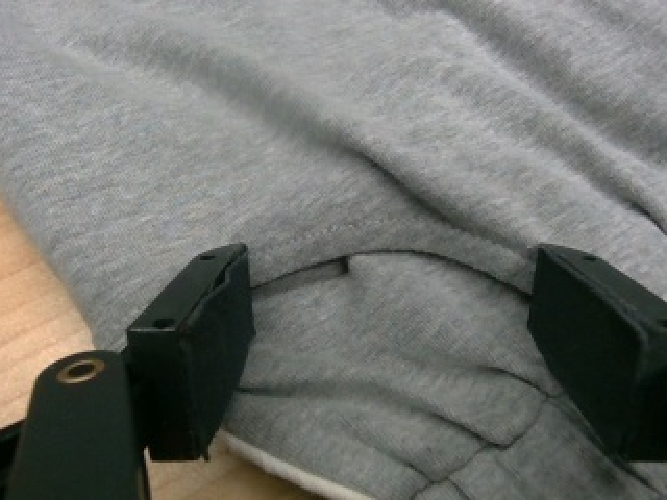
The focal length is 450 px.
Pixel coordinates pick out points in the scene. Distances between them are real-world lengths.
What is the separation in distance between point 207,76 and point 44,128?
4.2 cm

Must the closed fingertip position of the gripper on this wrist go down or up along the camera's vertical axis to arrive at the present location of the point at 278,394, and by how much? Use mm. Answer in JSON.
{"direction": "down", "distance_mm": 21}

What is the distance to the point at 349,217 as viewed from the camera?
3.96 inches

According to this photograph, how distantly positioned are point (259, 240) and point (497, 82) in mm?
78

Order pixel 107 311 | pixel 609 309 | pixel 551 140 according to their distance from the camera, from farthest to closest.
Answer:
1. pixel 551 140
2. pixel 107 311
3. pixel 609 309

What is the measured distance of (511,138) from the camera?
11.4 cm

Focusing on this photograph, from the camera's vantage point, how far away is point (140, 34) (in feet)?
0.419

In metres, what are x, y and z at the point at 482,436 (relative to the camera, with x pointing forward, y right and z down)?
(0.082, 0.028, 0.034)

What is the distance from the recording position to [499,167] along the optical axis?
0.106 metres

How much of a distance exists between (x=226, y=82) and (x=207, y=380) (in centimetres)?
8.2

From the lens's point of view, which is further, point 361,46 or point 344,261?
point 361,46

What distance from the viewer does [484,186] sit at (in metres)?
0.101

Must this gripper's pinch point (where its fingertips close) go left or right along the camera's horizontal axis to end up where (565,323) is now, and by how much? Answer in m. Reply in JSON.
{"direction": "right", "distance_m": 0.029}

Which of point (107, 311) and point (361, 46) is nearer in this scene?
point (107, 311)

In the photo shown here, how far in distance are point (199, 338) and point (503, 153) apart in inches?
3.26

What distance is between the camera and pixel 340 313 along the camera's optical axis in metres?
0.095

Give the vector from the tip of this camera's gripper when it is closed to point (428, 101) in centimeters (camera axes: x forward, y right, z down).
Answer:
(0.7, 1.2, -4.7)

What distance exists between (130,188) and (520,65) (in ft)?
0.367

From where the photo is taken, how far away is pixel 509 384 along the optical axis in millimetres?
87

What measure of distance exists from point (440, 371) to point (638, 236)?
56 millimetres

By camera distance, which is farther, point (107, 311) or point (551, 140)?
point (551, 140)

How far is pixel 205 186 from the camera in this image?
10.6 centimetres

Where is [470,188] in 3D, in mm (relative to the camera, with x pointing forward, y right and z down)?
(100, 30, -14)

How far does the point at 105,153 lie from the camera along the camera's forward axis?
0.355 ft

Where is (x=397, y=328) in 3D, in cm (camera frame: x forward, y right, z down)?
(9.1, 1.3, 1.6)

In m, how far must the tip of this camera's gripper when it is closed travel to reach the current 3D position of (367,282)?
0.019

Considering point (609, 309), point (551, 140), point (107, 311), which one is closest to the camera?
point (609, 309)
